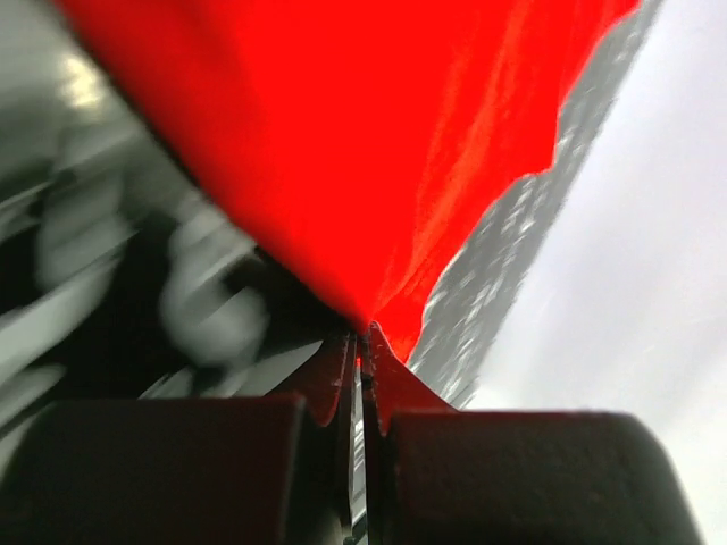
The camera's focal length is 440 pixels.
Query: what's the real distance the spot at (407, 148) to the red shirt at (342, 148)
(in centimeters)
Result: Approx. 3.1 cm
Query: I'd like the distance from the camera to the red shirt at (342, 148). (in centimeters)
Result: Approx. 10.6 cm
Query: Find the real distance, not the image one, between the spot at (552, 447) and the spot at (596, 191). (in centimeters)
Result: Approx. 48.2 cm
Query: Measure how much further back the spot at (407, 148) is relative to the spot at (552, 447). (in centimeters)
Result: Approx. 9.8 cm
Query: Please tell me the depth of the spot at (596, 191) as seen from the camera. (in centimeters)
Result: Approx. 44.9 cm
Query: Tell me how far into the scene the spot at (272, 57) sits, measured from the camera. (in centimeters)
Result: Approx. 7.7 cm
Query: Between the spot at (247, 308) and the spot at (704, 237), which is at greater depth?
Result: The spot at (704, 237)
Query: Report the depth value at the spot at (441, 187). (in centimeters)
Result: Approx. 16.1 cm
